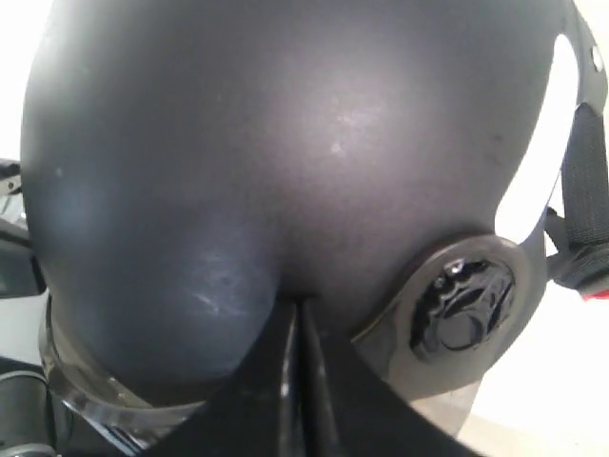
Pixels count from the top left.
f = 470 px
Looking down the gripper's axis, how far ahead of the tips is the black strap @ (580, 235)?
A. 40 mm B. 181 mm C. 86 mm
Answer: C
Must the jaws be moved left so they line up with the black strap @ (580, 235)?
A. Yes B. No
Answer: B
How far off is the black helmet from whoever took this picture?
A. 32 mm B. 110 mm C. 206 mm D. 59 mm
Answer: B
Say the move that gets the fingers lined up with the black helmet.
A. 3 mm to the left; 31 mm up B. 3 mm to the left; 31 mm down
Answer: A
